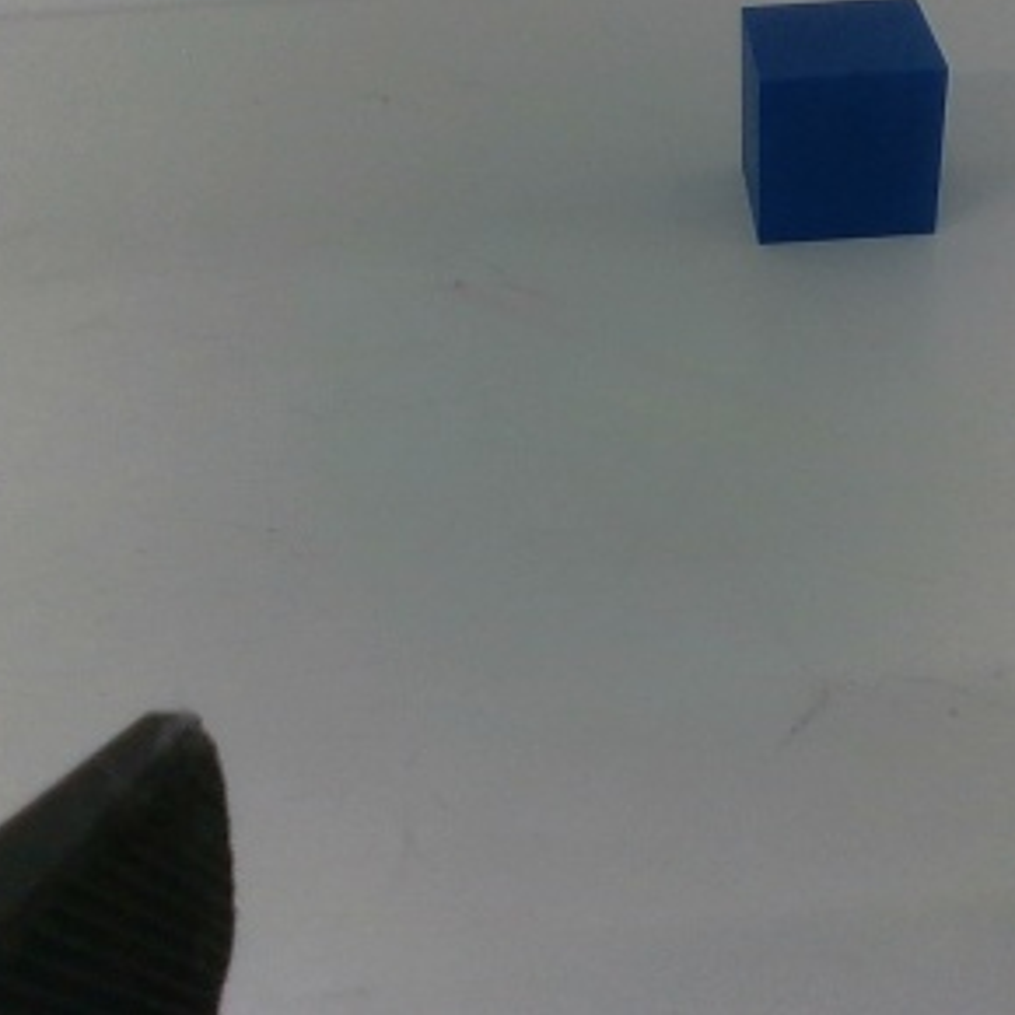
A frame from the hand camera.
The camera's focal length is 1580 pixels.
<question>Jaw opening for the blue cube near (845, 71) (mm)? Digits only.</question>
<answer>54</answer>
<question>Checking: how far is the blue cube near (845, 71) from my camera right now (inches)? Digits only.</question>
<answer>16.6</answer>
